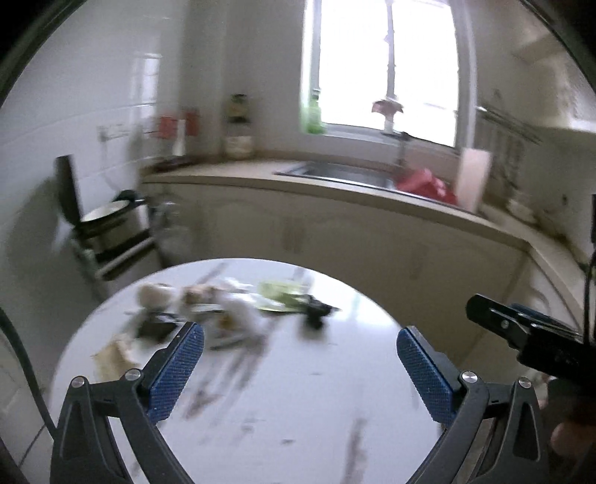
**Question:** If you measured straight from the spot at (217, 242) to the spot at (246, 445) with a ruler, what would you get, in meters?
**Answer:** That's roughly 0.980 m.

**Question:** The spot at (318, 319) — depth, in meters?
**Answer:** Looks like 0.376 m.

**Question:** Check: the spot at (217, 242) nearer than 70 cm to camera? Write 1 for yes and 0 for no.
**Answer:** 0

